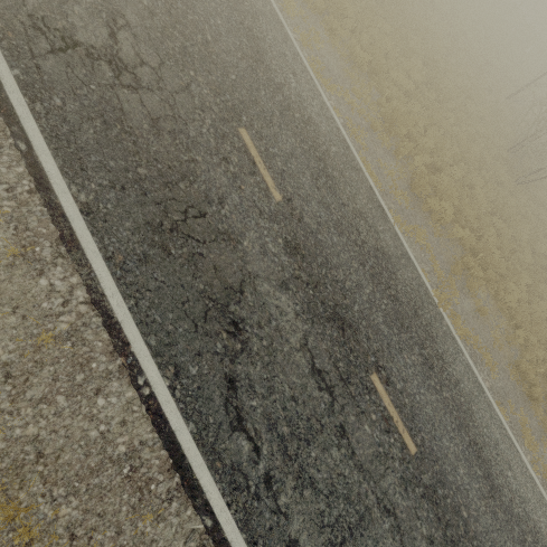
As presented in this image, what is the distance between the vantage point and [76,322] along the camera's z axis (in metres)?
5.18

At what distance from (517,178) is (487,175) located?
3.99 m

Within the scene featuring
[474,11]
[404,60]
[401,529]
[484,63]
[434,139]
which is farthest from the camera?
[474,11]

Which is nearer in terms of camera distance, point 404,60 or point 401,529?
point 401,529

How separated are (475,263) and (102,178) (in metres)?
10.8

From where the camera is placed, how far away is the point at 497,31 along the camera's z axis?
26.9 meters

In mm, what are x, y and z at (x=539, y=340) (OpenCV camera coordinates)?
(9996, 2509, 12636)

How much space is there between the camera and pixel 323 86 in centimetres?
1033

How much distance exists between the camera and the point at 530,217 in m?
15.6

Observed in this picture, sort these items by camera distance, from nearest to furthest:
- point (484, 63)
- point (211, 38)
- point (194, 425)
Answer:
point (194, 425) < point (211, 38) < point (484, 63)

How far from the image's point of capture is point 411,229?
33.9ft

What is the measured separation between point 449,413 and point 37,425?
7879 millimetres

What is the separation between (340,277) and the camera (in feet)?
25.3

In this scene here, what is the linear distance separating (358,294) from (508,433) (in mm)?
6064

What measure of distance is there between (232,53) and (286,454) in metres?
8.46

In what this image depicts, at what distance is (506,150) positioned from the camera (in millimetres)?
16439

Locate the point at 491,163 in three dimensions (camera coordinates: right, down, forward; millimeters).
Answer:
(10421, -5232, 15865)

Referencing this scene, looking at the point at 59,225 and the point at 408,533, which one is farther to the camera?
the point at 408,533

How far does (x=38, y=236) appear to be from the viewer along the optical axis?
207 inches

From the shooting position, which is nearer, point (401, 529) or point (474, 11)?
point (401, 529)

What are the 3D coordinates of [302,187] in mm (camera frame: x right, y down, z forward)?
(691, -1972, 8018)

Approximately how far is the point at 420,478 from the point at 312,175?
6.82 m

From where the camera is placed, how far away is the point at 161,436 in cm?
522
